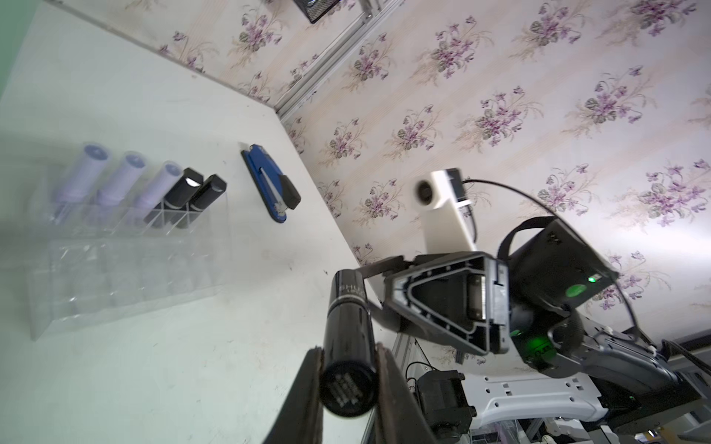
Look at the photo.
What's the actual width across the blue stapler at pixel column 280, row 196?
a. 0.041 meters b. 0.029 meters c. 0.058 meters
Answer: c
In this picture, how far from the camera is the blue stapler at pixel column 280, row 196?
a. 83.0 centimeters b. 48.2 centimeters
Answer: b
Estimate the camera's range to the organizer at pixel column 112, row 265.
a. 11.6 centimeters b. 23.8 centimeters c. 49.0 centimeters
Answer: b
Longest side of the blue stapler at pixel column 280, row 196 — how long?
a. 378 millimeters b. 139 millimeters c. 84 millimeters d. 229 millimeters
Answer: b
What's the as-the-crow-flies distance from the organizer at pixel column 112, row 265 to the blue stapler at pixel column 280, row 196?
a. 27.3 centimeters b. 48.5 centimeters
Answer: a
